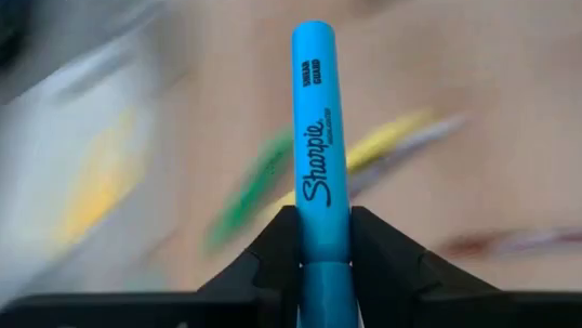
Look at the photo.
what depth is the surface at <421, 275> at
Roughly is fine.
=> 6 cm
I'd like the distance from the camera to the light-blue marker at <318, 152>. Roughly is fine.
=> 10 cm
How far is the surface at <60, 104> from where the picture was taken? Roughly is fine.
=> 46 cm
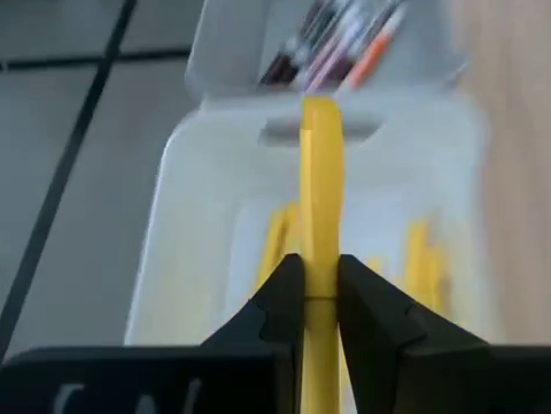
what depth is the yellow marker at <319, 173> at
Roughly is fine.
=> 10 cm
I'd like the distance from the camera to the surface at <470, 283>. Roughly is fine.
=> 19 cm
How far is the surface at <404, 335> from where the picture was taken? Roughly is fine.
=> 6 cm
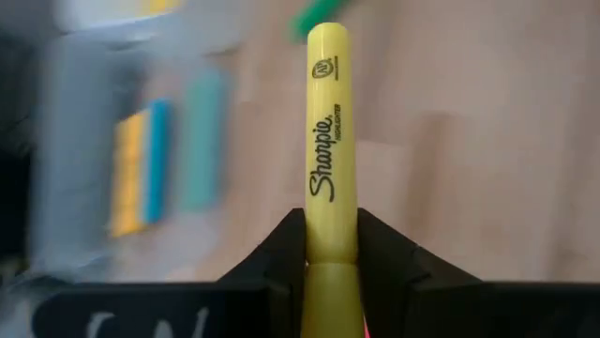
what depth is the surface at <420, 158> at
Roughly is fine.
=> 21 cm
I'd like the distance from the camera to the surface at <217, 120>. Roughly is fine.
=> 28 cm
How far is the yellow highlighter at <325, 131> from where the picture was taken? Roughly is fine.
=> 10 cm
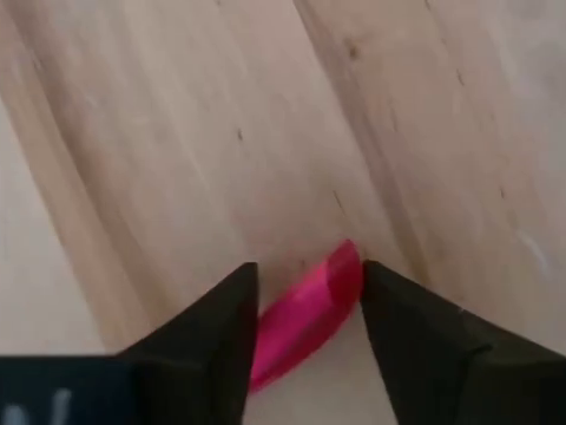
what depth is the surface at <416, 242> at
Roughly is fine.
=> 10 cm
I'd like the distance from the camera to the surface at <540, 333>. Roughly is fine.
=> 10 cm
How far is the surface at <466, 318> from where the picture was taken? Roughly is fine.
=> 7 cm
